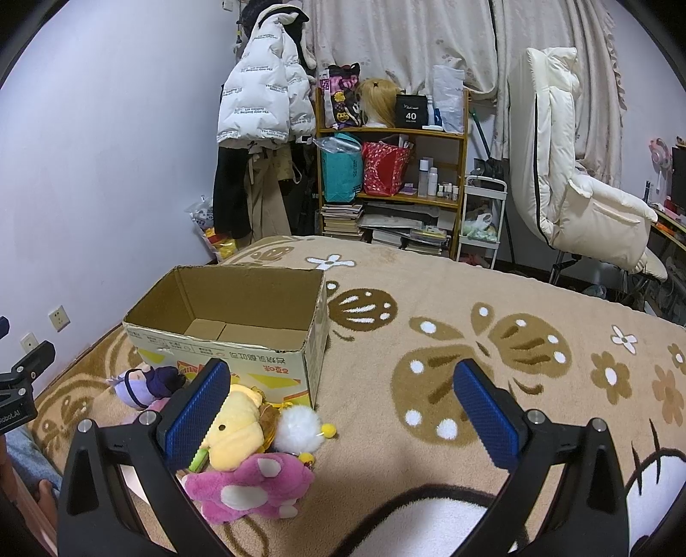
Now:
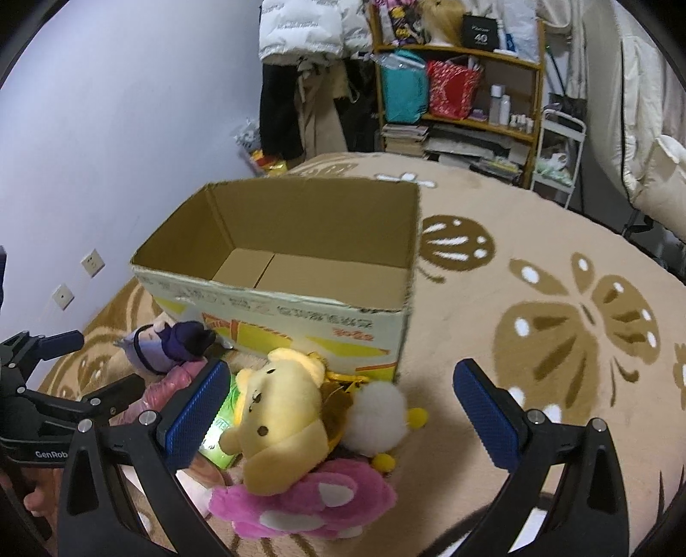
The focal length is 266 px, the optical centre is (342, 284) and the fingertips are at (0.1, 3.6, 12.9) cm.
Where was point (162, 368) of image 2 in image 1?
[146, 402]
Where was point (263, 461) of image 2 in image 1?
[223, 445]
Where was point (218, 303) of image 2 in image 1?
[190, 352]
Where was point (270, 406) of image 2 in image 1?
[226, 413]
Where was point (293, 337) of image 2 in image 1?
[239, 375]
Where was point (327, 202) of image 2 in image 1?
[263, 285]
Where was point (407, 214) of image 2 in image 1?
[314, 293]
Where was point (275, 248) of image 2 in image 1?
[226, 319]
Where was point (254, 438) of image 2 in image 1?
[217, 432]
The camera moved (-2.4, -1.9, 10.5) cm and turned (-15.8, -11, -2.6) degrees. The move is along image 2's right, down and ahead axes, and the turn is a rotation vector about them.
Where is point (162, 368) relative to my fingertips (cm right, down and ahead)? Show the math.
Same point in image 1: (146, 402)
Lens distortion: too large to triangulate
Depth ≈ 19.7 cm
Right of the camera ≈ -16.8 cm
Down from the camera ≈ 7.9 cm
Offset = (right, down, depth) − fingertips = (-16.8, 7.9, 19.7) − (0.1, 3.6, 12.9) = (-16.9, 4.3, 6.8) cm
If I closed now, would that point be between the fingertips? no
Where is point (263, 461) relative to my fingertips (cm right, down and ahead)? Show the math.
Same point in image 1: (223, 445)
Lens distortion: too large to triangulate
Depth ≈ 11.5 cm
Right of the camera ≈ -4.2 cm
Down from the camera ≈ 9.6 cm
Offset = (right, down, depth) − fingertips = (-4.2, 9.6, 11.5) − (0.1, 3.6, 12.9) = (-4.3, 6.0, -1.4) cm
If I closed now, would that point be between the fingertips? no
